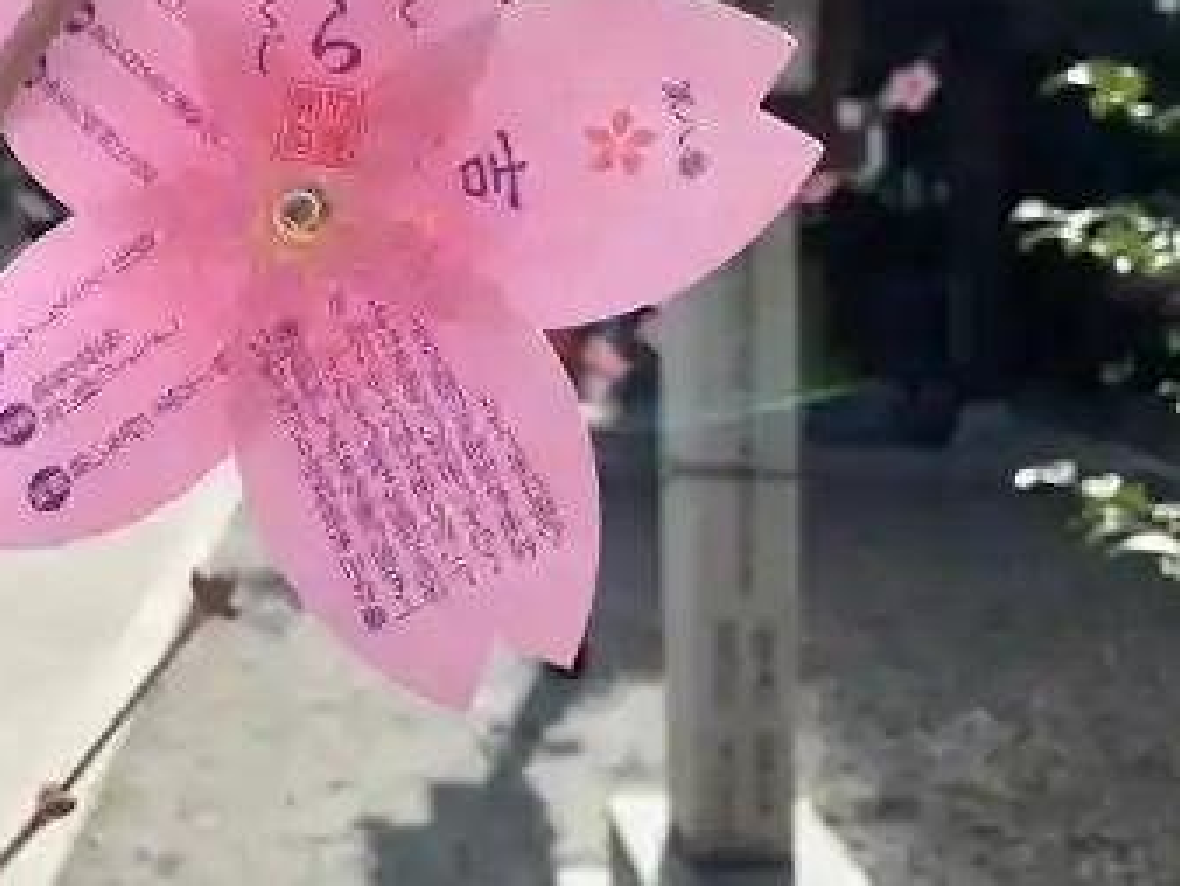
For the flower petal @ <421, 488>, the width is 4.1 centimetres.
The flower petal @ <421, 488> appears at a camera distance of 38.7 centimetres.
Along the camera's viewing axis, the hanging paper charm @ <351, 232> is 38.8 centimetres out.
